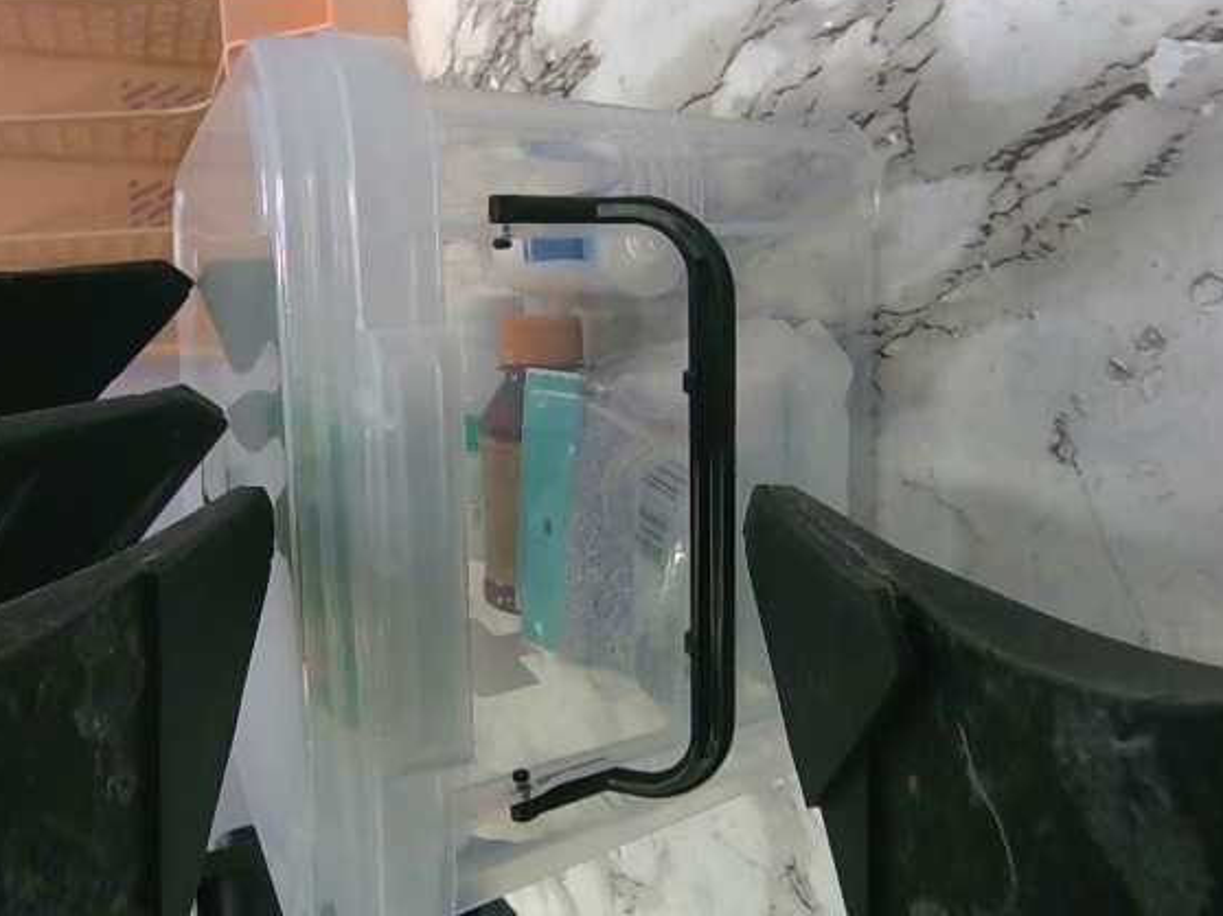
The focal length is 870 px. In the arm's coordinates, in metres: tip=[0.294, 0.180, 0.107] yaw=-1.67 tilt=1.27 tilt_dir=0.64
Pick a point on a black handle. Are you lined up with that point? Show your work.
Black handle: pixel (711, 380)
Spot straight below the gripper: (512, 499)
Gap right in the image ≈ 0.016 m
Gap up in the image ≈ 0.021 m
Image right, in the arm's axes = (cos(yaw), sin(yaw)) = (cos(-1.67), sin(-1.67)) = (-0.099, -0.995)
Image up, in the arm's axes = (-sin(yaw), cos(yaw)) = (0.995, -0.099)
Move = gap right · image right + gap up · image up = 0.016 · (-0.099, -0.995) + 0.021 · (0.995, -0.099) = (0.019, -0.018) m
Goal = tip + move = (0.294, 0.180) + (0.019, -0.018) = (0.313, 0.162) m
Length of the move = √(0.019² + (-0.018)²) = 0.026 m
Lined up (within 0.02 m)? 0.026 ≥ 0.02, so no
